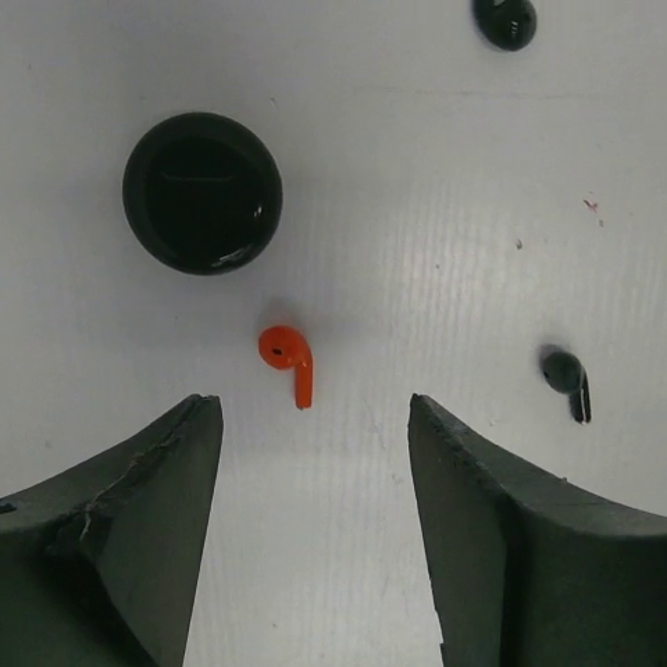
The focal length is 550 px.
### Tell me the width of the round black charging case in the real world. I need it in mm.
47mm.

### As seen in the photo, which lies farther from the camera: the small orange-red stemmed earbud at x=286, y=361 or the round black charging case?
The small orange-red stemmed earbud.

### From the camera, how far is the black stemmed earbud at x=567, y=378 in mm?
192mm.

